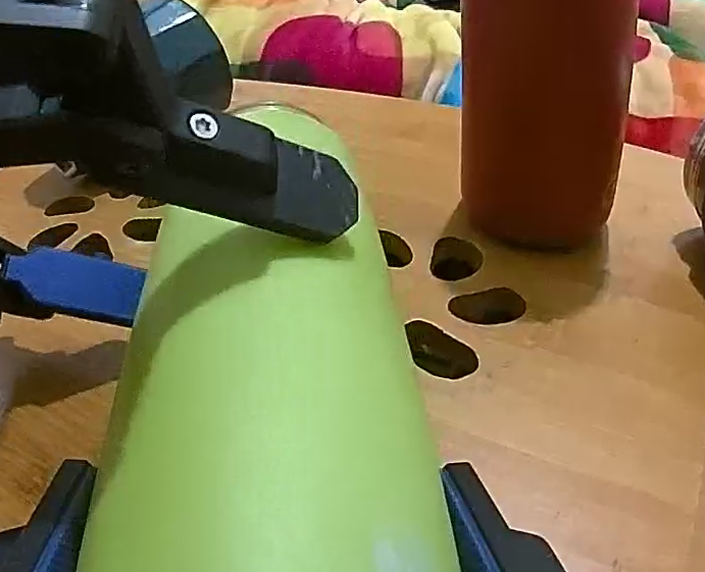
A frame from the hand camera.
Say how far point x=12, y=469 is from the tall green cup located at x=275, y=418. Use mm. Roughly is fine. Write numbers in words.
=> one hundred thirteen millimetres
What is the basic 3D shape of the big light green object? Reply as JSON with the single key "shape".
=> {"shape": "cylinder"}
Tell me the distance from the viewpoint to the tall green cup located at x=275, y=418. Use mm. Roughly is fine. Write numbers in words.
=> ninety millimetres
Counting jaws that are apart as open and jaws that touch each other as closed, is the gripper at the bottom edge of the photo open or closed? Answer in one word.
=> Open
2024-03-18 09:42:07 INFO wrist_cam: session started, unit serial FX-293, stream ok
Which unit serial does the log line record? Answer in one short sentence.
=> The unit serial is FX-293.
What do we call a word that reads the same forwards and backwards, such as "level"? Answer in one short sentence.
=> Such a word is called a palindrome.
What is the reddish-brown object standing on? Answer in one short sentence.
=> The reddish-brown object is standing on a wooden surface with holes in it.
